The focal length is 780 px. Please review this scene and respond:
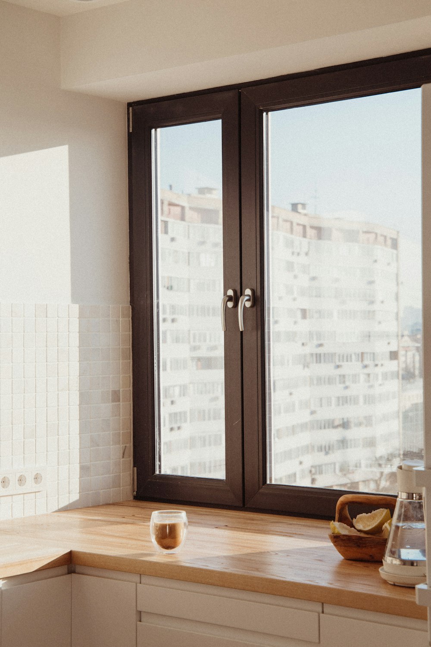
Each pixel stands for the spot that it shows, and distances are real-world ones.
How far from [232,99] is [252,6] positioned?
1.24 feet

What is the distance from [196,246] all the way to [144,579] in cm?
125

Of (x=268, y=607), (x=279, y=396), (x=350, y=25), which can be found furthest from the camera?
(x=279, y=396)

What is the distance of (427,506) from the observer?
158cm

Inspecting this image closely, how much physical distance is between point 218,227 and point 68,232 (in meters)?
0.54

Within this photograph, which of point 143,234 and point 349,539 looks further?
point 143,234

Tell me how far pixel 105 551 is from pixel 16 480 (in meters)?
0.60

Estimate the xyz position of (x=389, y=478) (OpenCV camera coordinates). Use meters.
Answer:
(0.55, 0.49, 2.48)

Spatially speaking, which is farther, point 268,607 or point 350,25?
point 350,25

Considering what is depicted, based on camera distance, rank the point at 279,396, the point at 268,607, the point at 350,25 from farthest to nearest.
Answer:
the point at 279,396 → the point at 350,25 → the point at 268,607

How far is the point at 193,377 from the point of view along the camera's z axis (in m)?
2.88

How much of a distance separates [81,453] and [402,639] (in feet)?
4.77

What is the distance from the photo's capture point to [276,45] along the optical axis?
7.88 ft

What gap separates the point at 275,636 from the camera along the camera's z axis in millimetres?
1904

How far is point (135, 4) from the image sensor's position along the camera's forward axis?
8.82 ft

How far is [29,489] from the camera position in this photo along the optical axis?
8.79 feet

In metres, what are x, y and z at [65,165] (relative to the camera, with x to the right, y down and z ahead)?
(-0.54, -0.57, 2.83)

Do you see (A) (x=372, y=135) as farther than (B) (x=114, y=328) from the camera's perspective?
No

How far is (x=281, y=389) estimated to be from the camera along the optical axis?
8.84ft

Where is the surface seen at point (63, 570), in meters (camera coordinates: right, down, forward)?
(-0.43, 0.69, 2.21)

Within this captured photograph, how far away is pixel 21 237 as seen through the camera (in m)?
2.69

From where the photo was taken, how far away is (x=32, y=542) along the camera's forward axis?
2.29 metres

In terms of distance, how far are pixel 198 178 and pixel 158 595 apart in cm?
149
